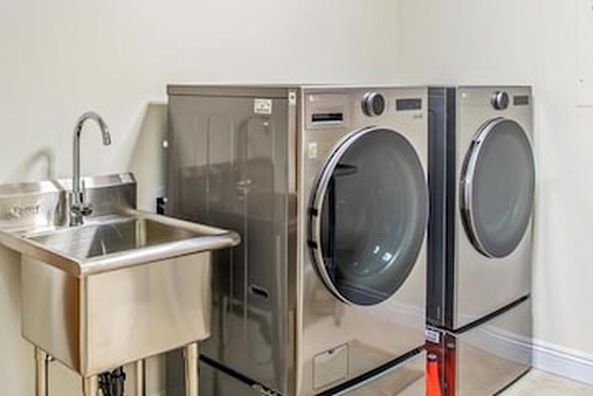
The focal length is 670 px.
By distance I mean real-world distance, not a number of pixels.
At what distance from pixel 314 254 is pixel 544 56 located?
1721mm

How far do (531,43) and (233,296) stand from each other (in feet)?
6.21

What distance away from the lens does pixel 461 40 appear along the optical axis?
11.1 ft

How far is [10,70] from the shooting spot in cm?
222

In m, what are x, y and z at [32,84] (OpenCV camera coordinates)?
(-0.90, -0.38, 2.28)

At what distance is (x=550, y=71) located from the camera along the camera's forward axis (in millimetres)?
3085

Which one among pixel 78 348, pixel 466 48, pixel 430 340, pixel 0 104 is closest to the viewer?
pixel 78 348

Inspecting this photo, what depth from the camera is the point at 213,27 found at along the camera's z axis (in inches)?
110

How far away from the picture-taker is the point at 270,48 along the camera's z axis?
9.97 ft

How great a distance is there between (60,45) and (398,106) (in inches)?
47.3

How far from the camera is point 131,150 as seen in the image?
8.40ft

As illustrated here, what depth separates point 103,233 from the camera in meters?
2.43

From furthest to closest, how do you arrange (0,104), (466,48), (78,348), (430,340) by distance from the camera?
(466,48) → (430,340) → (0,104) → (78,348)

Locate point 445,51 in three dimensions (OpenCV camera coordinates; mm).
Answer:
(783, -770, 3479)

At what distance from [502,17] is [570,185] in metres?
0.88

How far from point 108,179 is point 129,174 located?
0.33 feet

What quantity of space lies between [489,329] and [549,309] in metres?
0.46

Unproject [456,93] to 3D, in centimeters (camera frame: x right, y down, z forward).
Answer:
(64, -42, 262)

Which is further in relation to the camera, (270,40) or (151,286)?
(270,40)

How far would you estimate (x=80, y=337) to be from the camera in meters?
1.80

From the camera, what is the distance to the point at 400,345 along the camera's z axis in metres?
2.47

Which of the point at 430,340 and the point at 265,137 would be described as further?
the point at 430,340
